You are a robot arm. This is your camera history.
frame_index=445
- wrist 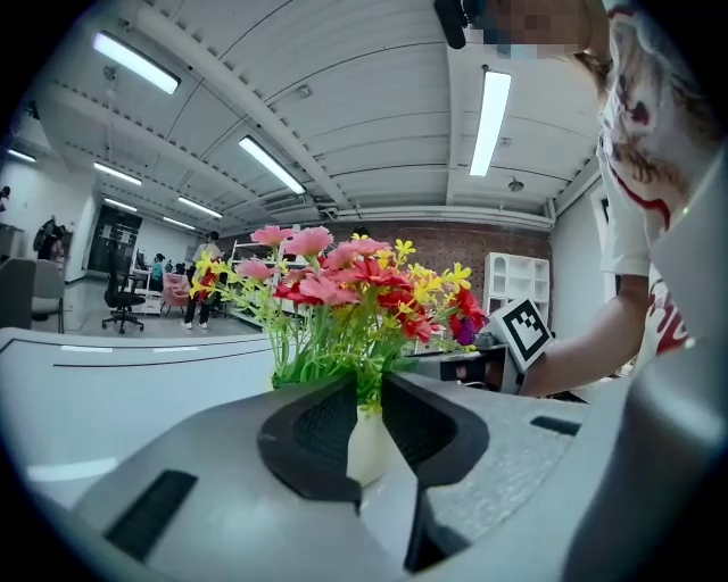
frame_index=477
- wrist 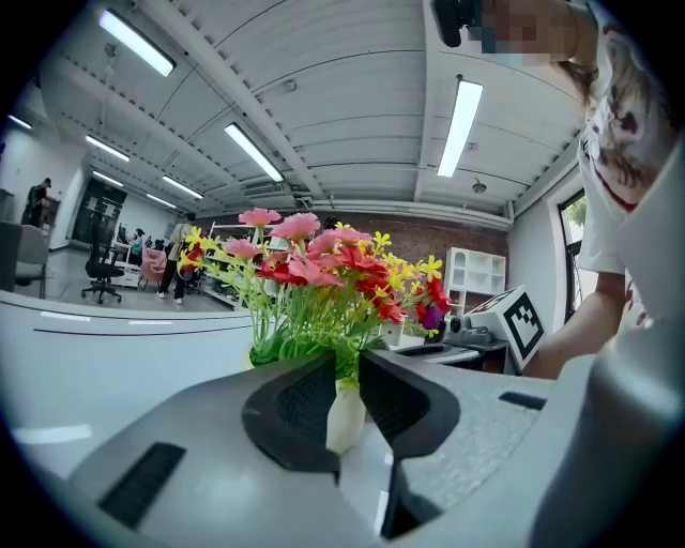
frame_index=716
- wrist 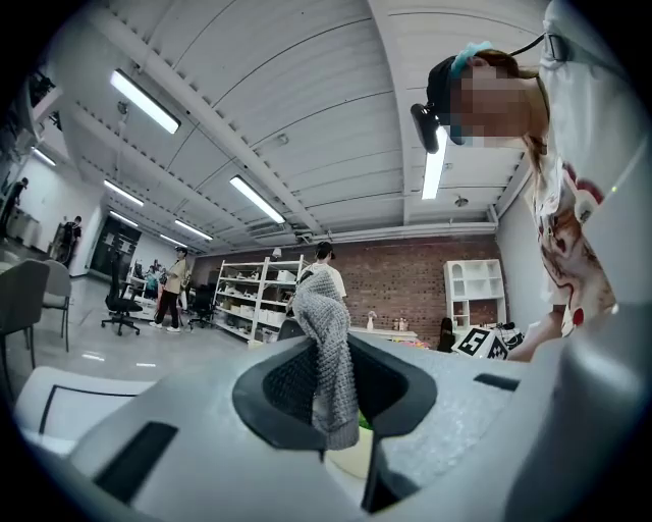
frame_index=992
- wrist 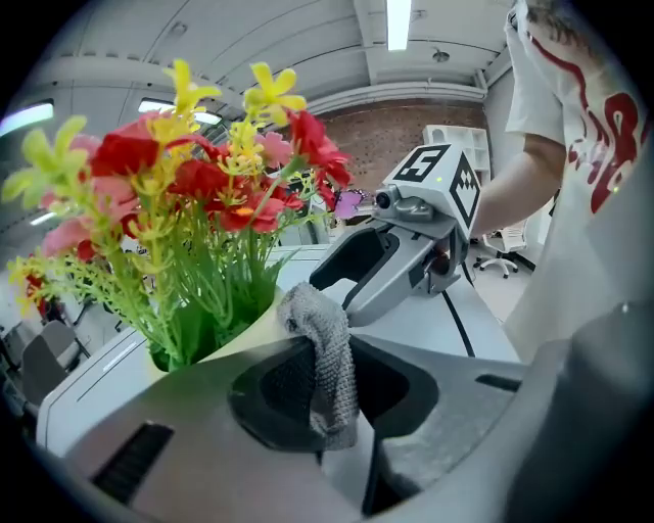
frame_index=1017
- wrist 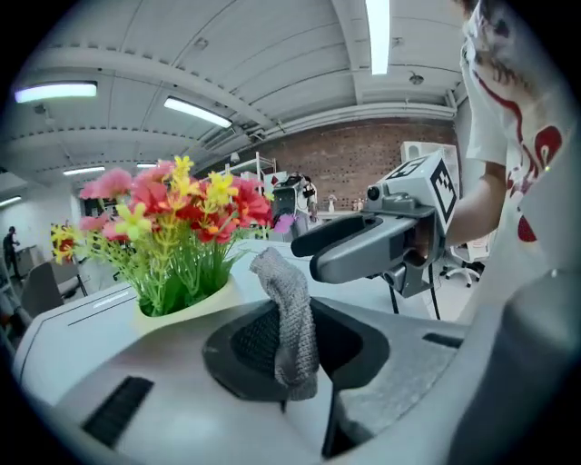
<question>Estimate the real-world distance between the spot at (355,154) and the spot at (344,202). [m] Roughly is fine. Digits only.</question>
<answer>1.0</answer>
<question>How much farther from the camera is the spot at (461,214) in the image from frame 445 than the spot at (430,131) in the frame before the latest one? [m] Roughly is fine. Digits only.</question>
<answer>0.9</answer>
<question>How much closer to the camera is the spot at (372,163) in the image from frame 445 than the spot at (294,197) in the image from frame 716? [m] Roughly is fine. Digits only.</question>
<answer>0.6</answer>
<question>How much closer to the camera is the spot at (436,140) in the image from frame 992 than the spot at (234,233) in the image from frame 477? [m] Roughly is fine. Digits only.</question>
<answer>2.2</answer>
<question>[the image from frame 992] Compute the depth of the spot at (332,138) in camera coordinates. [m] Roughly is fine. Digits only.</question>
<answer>2.4</answer>
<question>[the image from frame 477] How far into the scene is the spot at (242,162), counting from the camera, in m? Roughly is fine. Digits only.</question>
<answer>2.6</answer>
